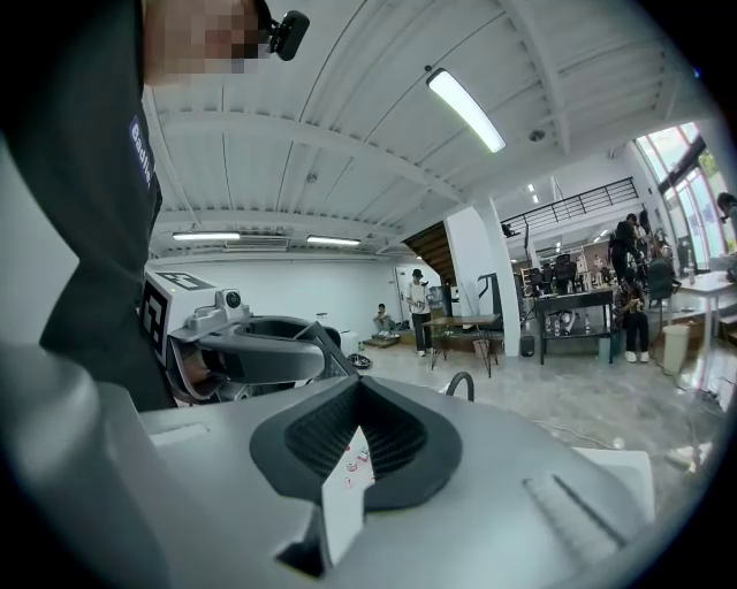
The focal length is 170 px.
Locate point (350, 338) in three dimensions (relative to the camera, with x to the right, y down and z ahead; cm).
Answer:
(-34.7, 121.8, 420.1)

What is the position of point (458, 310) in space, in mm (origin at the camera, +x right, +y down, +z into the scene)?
(2321, 497, 3940)

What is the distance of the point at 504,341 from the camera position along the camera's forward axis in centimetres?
229.4

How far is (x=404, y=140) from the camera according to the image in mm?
1640

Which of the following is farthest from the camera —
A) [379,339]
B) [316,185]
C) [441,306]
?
[379,339]

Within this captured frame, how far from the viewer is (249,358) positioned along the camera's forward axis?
103 mm

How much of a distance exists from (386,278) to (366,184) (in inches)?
131.02

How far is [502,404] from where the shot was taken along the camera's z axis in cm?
126.3

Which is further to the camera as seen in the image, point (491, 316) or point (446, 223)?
point (446, 223)

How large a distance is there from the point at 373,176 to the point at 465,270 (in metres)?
2.482

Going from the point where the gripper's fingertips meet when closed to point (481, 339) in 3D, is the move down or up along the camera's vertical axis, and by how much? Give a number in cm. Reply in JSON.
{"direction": "down", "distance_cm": 79.7}

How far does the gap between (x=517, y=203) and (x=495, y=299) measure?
542.4cm

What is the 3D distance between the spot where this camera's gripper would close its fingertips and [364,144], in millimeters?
2294

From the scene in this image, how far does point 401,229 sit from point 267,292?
3657 millimetres

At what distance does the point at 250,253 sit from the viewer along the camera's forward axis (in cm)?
355.5

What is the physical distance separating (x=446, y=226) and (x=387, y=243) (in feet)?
5.640

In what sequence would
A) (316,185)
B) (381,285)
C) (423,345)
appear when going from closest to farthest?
1. (316,185)
2. (423,345)
3. (381,285)

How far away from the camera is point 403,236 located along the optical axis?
4103 mm

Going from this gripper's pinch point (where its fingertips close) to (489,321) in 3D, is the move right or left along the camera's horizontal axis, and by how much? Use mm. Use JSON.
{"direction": "right", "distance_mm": 1589}

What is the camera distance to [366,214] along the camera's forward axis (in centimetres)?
338.2

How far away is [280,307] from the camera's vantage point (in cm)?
404.3

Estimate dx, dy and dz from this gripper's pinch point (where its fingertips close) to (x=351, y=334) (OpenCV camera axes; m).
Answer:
(-0.316, 1.065, 4.162)

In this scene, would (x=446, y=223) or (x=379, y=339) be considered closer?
(x=446, y=223)

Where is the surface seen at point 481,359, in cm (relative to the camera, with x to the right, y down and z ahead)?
(192.7, 114.6, 241.6)

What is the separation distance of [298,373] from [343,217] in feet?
11.942

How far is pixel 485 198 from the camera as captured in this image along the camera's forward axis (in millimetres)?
2426

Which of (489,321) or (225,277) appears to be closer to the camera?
(489,321)
